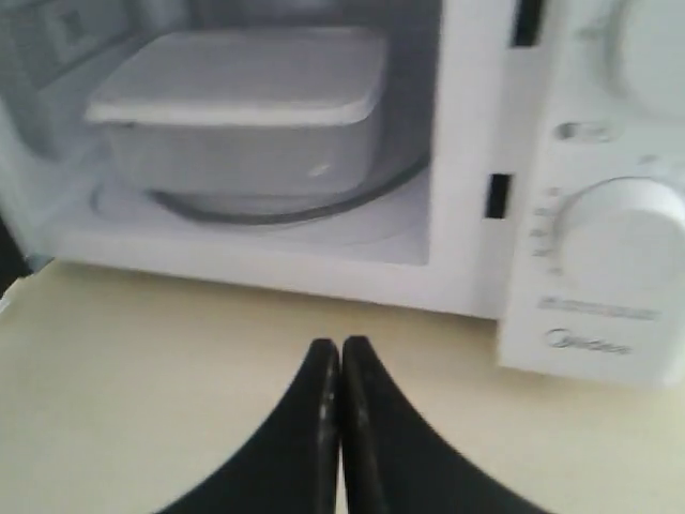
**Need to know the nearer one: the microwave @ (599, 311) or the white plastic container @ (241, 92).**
the microwave

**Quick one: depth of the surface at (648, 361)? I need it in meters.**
0.240 m

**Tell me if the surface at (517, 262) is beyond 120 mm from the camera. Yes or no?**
yes

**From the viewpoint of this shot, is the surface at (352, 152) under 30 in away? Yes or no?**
yes

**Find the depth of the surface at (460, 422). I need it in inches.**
10.8 in

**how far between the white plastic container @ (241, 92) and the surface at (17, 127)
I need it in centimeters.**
15.9 cm

